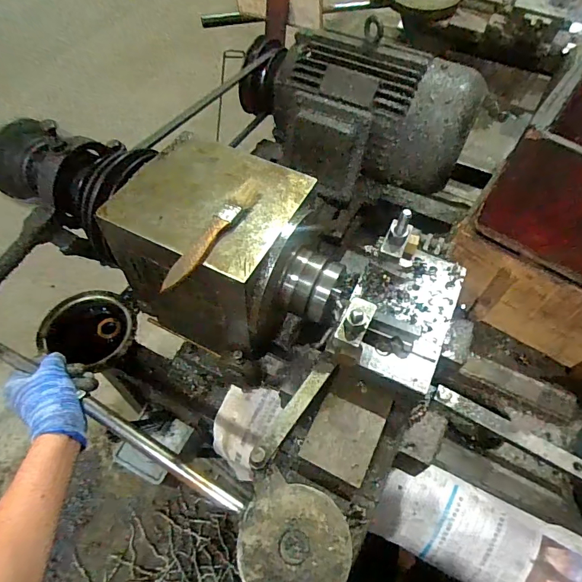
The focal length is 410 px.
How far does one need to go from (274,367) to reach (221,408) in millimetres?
139

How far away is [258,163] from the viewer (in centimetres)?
45.2

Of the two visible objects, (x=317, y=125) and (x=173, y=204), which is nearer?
(x=173, y=204)

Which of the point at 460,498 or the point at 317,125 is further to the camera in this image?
the point at 317,125

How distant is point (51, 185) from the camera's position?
1.601 ft

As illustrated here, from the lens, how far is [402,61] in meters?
0.59

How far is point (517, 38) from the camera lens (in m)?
0.94

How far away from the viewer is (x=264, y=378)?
51.2 cm

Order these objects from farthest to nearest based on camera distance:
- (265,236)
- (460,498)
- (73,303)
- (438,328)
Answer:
(73,303) → (460,498) → (438,328) → (265,236)

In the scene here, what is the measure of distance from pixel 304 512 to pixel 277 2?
2.952 ft

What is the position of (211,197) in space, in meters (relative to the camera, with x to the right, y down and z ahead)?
(-0.081, -0.095, 0.422)

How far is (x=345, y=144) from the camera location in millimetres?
584

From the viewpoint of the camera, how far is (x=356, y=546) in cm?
38.5

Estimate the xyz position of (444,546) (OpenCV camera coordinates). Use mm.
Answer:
(188, 312, 505)

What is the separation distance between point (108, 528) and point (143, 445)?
0.94 metres

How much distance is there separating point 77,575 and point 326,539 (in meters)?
1.05

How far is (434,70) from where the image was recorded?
0.59 m

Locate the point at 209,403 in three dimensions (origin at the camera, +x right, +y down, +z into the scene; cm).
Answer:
(-12.3, 17.0, 62.2)

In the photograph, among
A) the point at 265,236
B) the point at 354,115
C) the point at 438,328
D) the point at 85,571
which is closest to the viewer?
the point at 265,236

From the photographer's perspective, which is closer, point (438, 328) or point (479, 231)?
point (438, 328)

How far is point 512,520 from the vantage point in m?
0.49

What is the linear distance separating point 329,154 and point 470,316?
0.35 meters

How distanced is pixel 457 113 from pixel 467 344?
31.9cm
